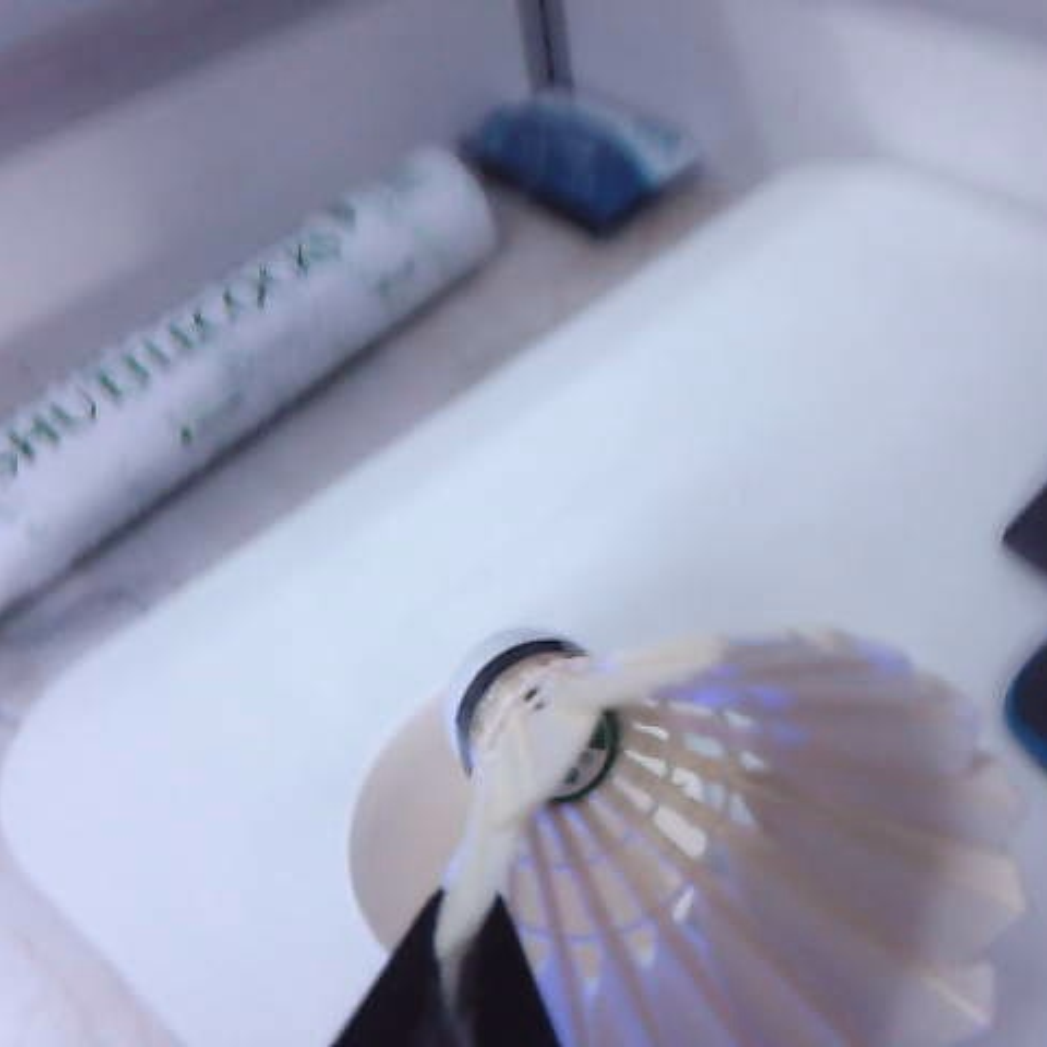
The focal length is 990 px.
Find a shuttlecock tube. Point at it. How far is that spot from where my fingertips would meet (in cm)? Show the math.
Where the fingertips would meet: at (473, 906), depth: about 9.6 cm
Shuttlecock tube: at (162, 415), depth: about 44.5 cm
Ahead = object depth - fingertip depth = 44.5 - 9.6 = 34.9 cm
Right of the fingertips: about -17.2 cm
Down from the fingertips: about -8.4 cm
Total distance = sqrt(ahead^2 + right^2 + down^2) = sqrt(34.9^2 + (-17.2)^2 + (-8.4)^2) = 39.8 cm
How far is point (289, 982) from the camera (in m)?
0.271
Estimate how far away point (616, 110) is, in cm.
63.3
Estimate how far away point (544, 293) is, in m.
0.561
